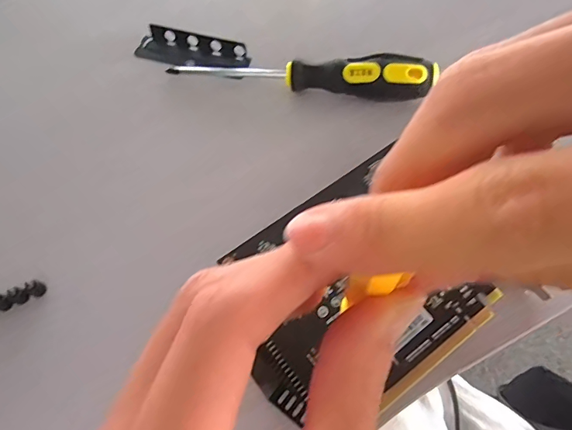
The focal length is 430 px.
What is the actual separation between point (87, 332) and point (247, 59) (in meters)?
0.234

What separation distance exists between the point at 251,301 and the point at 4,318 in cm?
23.8

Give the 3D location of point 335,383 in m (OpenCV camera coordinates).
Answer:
(0.012, 0.040, 0.103)

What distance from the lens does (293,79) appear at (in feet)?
1.054

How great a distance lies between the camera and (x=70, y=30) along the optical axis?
1.275 feet

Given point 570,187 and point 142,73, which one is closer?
point 570,187

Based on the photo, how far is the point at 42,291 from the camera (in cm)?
26.6

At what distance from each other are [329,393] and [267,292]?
3.0 centimetres

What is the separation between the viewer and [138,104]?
13.06 inches

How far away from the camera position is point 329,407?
4.03 inches

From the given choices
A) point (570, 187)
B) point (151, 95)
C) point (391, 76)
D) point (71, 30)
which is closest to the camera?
point (570, 187)

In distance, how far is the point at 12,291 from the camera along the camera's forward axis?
0.258 m

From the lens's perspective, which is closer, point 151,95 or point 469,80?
point 469,80

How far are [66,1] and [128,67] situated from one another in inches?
4.38

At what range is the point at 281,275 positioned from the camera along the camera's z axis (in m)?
0.096

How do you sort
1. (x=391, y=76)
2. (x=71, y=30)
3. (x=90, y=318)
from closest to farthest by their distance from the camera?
(x=90, y=318)
(x=391, y=76)
(x=71, y=30)

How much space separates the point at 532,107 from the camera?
0.259 feet

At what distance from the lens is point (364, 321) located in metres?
0.107

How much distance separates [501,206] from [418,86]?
254mm

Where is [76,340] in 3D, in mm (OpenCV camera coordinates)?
(-122, 73, 252)

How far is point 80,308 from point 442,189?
0.245 meters

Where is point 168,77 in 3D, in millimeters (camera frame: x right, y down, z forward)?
(-91, -107, 337)

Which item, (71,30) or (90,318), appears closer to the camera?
(90,318)
